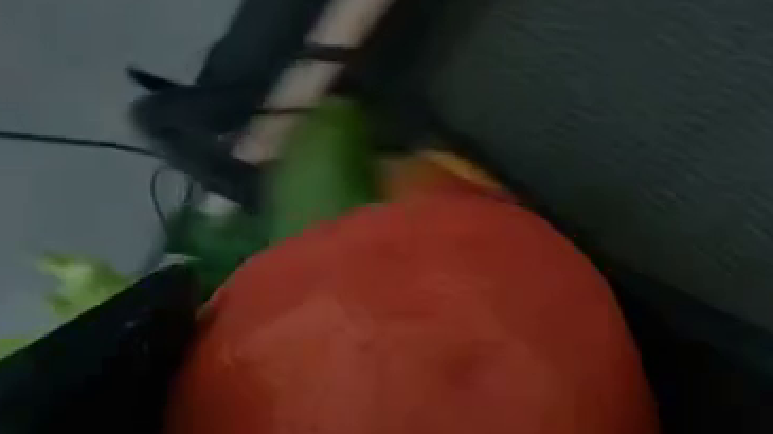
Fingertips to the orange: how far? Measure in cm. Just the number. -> 3.6
